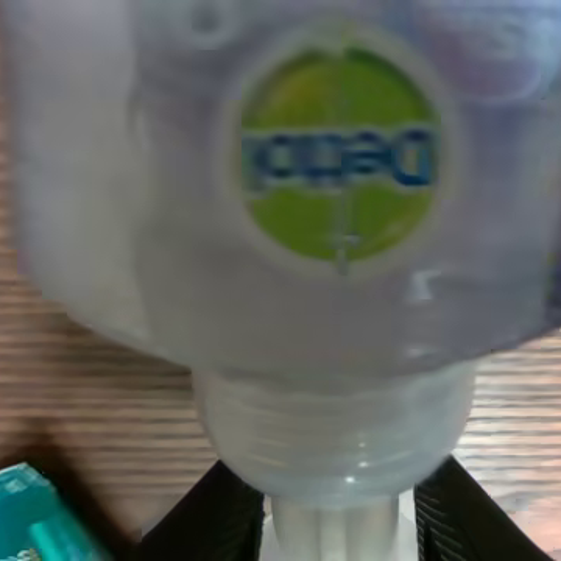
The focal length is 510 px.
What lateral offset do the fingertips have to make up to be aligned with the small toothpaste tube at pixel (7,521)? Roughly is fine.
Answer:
7 cm to the left, roughly.
